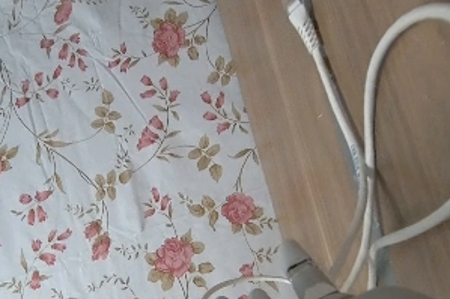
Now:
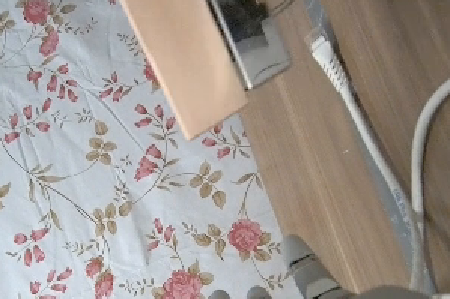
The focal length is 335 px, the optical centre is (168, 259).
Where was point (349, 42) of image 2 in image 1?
[322, 6]
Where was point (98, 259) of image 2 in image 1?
[97, 222]
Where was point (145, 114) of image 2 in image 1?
[150, 86]
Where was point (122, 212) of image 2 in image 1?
[122, 179]
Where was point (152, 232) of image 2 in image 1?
[149, 200]
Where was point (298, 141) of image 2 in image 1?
[285, 112]
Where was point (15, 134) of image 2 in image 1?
[26, 99]
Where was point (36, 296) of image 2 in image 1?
[37, 253]
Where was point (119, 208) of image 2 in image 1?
[120, 175]
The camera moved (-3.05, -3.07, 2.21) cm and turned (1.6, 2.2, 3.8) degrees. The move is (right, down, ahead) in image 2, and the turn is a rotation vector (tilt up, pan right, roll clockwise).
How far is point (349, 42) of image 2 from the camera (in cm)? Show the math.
Match in image 1: (322, 6)
Lens distortion: small, but non-square pixels can throw off triangulation
Depth ≈ 21.3 cm
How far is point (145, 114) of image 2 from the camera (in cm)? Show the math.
Match in image 1: (150, 86)
Lens distortion: small, but non-square pixels can throw off triangulation
Depth ≈ 53.4 cm
